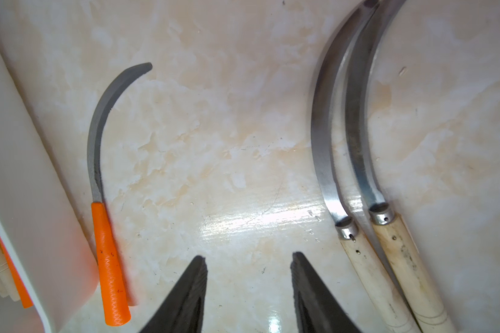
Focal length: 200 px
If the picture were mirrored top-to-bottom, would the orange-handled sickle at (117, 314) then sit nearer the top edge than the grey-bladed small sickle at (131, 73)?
yes

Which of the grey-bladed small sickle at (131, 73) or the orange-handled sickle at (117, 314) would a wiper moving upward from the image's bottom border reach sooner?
the orange-handled sickle

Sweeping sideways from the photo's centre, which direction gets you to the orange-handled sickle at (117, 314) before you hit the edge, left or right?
left

